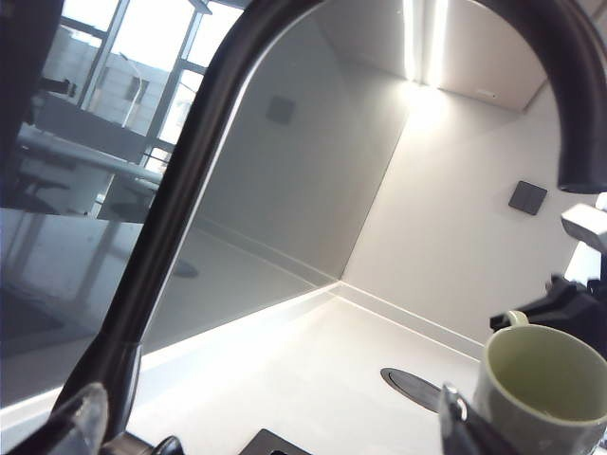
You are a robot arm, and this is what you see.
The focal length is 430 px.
Question: If someone looks at a mirrored copy of this photo, which side, right or left, should they search for the mug handle near x=517, y=318?
Answer: left

Question: A scanner reads this picture one horizontal line at a time, beginning with the bottom line. Which of the faucet near x=555, y=27 or the mug handle near x=517, y=318 does it reach first?
Answer: the mug handle

Question: Suppose a lens blur is added that grows stronger with distance from the camera. Which of the faucet near x=555, y=27 or the mug handle near x=517, y=318 would be more blurred?
Answer: the mug handle

Question: Which of right or left would make the claim 'the mug handle near x=517, y=318 isn't on the gripper's ___' a lie, judging by the camera view?
Answer: right

Question: If someone said the faucet near x=555, y=27 is nearer the camera than the mug handle near x=517, y=318, would they be wrong or right?
Answer: right

Question: If a conveyor moved the faucet near x=555, y=27 sideways until it reached the gripper, would it carry the faucet near x=555, y=27 right or left in the camera image?
Answer: left

